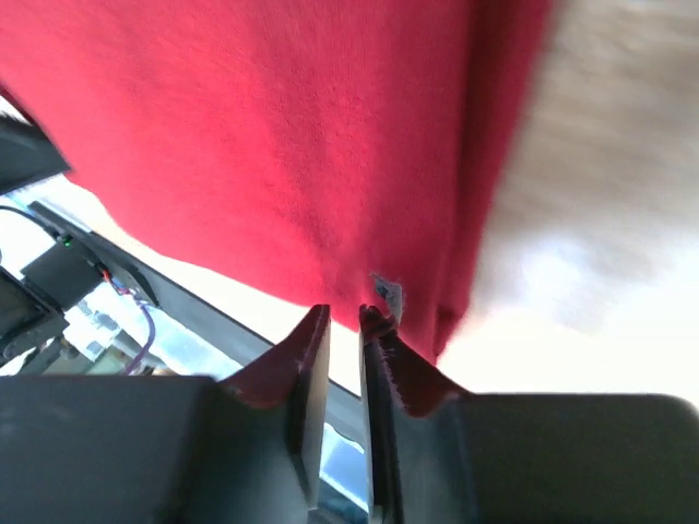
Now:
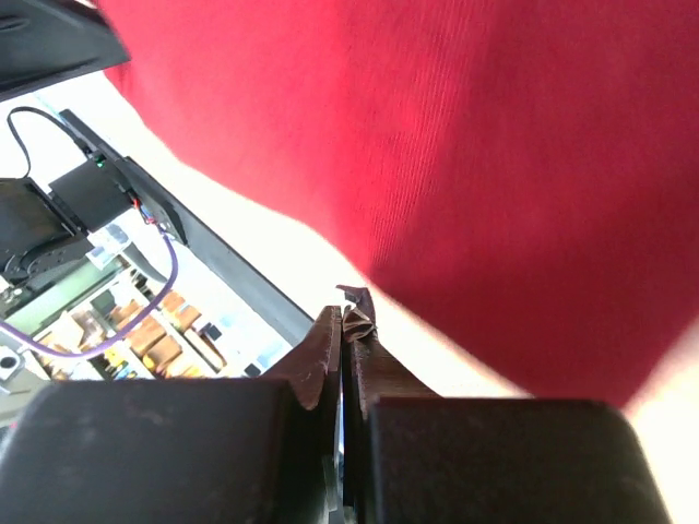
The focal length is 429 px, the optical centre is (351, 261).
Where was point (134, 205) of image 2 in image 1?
[105, 278]
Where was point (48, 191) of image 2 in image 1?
[21, 277]
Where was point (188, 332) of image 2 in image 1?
hidden
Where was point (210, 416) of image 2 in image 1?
on the gripper
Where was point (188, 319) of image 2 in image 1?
hidden
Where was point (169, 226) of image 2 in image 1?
[139, 290]
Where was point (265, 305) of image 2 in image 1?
[239, 348]
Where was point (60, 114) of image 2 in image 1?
[29, 206]
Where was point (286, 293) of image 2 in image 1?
[249, 325]
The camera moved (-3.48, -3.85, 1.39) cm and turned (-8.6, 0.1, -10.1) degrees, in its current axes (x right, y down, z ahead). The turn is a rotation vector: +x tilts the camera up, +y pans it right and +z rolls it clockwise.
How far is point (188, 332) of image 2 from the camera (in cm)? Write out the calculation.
Same point in image 1: hidden, so can't triangulate
Estimated depth ≈ 334.7 cm
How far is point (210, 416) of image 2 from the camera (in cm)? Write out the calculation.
Same point in image 1: it moves with the camera, so can't triangulate
Estimated depth ≈ 3.3 cm
